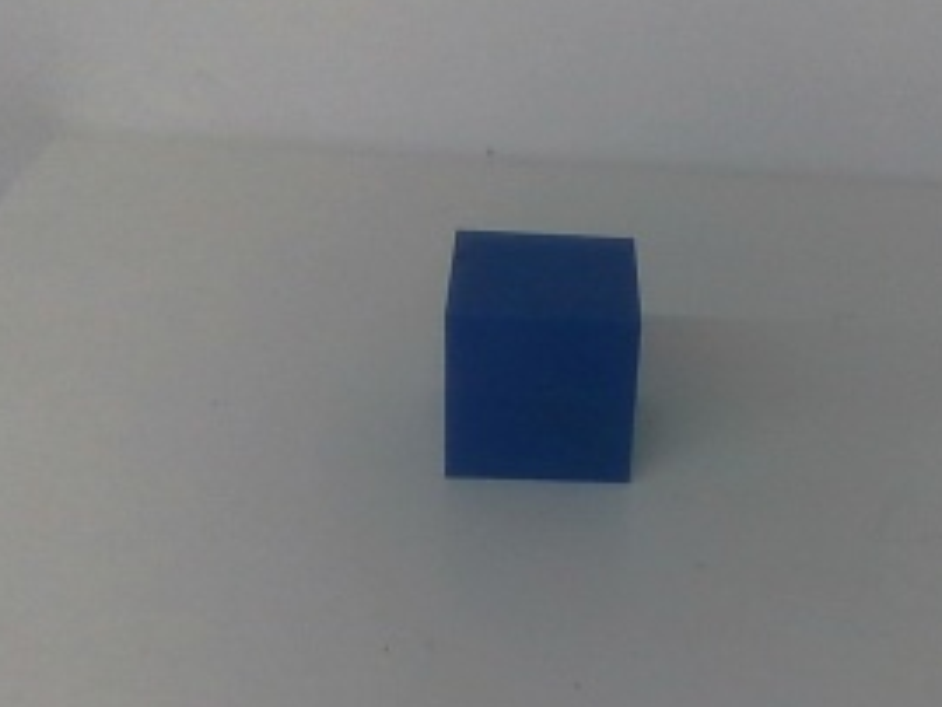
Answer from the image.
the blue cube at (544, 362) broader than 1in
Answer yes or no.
Yes.
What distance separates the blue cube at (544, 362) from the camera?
16.3in.
